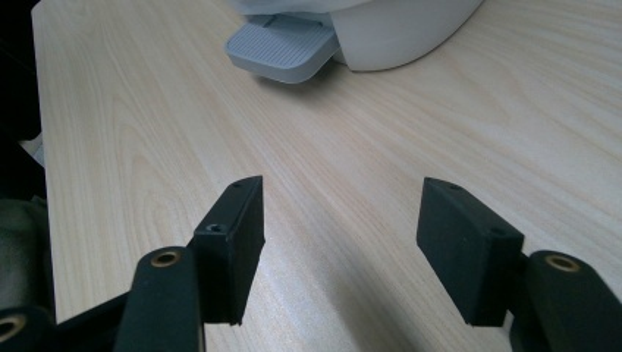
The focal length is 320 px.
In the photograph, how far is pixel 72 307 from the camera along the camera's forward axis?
0.164 metres

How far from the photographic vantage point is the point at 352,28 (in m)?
0.155

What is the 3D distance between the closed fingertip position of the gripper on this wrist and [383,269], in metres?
0.038

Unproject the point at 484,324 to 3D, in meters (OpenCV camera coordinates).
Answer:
(0.041, 0.034, 0.073)

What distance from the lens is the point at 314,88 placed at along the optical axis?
0.625 ft

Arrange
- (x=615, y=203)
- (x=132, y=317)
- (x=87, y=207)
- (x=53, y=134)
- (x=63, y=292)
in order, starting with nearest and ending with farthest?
1. (x=132, y=317)
2. (x=615, y=203)
3. (x=63, y=292)
4. (x=87, y=207)
5. (x=53, y=134)

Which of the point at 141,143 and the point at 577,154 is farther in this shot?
the point at 141,143

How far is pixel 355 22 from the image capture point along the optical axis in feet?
0.498

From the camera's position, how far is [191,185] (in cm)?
18.2

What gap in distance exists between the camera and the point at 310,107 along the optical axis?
184 millimetres

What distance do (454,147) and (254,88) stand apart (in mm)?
128

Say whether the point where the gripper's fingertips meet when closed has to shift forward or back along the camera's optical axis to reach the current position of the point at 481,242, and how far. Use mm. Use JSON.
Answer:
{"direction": "back", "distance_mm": 43}

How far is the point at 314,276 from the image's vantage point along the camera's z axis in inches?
5.28

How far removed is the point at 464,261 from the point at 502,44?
0.141m

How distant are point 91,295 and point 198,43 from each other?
0.646 ft

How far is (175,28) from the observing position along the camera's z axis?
28.4 cm

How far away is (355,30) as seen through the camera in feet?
0.513

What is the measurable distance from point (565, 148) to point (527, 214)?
3.4 centimetres

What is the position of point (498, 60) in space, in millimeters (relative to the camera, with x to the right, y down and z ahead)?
(96, -59, 160)

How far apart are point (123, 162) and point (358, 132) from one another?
157 millimetres

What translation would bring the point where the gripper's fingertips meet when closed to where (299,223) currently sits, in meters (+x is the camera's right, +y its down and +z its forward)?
(-0.014, 0.014, 0.036)

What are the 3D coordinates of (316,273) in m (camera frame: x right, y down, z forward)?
(0.003, 0.041, 0.134)

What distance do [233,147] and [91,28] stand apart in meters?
0.288

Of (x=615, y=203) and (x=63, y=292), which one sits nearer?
(x=615, y=203)

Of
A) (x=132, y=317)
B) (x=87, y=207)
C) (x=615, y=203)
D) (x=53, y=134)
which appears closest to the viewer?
(x=132, y=317)

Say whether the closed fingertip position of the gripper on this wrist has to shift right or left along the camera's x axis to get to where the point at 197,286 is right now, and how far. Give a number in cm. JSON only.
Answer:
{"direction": "left", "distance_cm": 3.0}

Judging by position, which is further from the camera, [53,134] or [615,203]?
[53,134]
